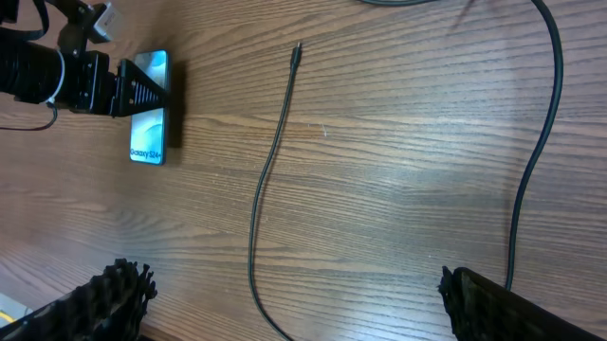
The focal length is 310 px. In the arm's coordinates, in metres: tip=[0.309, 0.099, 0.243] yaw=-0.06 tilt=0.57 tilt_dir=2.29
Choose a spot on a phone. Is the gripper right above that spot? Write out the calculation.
Phone: pixel (150, 121)
Spot straight below the gripper: (401, 194)
Offset right in the image: about -0.331 m
Offset up in the image: about 0.088 m
Image right, in the arm's axes = (cos(yaw), sin(yaw)) = (cos(-0.06), sin(-0.06)) = (0.998, -0.060)
Image up, in the arm's axes = (-sin(yaw), cos(yaw)) = (0.060, 0.998)
Move = offset right * image right + offset up * image up = -0.331 * (0.998, -0.060) + 0.088 * (0.060, 0.998) = (-0.325, 0.108) m
Goal = tip + move = (0.309, 0.099) + (-0.325, 0.108) = (-0.016, 0.207) m
Distance to move = sqrt((-0.325)^2 + 0.108^2) = 0.342 m
Lined up (within 0.02 m)? 0.342 >= 0.02, so no
